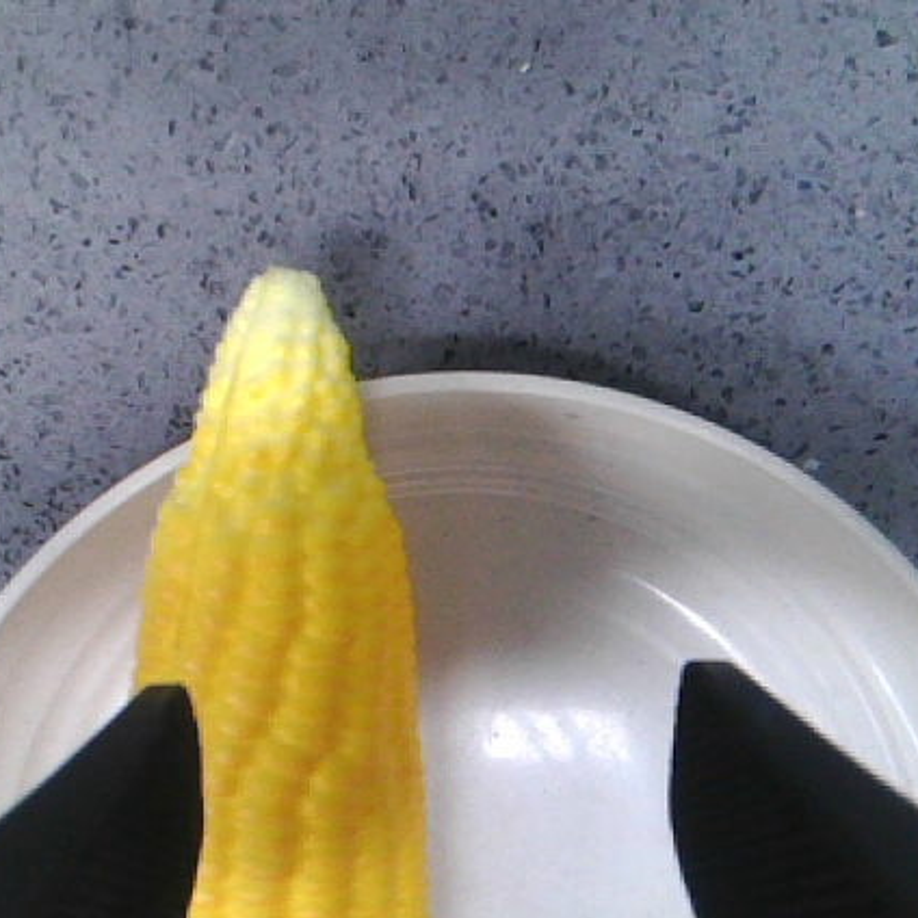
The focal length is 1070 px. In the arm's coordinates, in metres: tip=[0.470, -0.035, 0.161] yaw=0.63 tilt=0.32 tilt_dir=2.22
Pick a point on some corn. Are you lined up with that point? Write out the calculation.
Corn: pixel (276, 589)
Where the gripper would land: (428, 651)
Error right in the image: about -0.023 m
Error up in the image: about 0.011 m
Image right, in the arm's axes = (cos(yaw), sin(yaw)) = (cos(0.63), sin(0.63)) = (0.808, 0.589)
Image up, in the arm's axes = (-sin(yaw), cos(yaw)) = (-0.589, 0.808)
Move = error right * image right + error up * image up = -0.023 * (0.808, 0.589) + 0.011 * (-0.589, 0.808) = (-0.025, -0.005) m
Goal = tip + move = (0.470, -0.035) + (-0.025, -0.005) = (0.445, -0.040) m
Distance to move = sqrt((-0.025)^2 + (-0.005)^2) = 0.025 m
Lined up (within 0.02 m)? 0.025 >= 0.02, so no
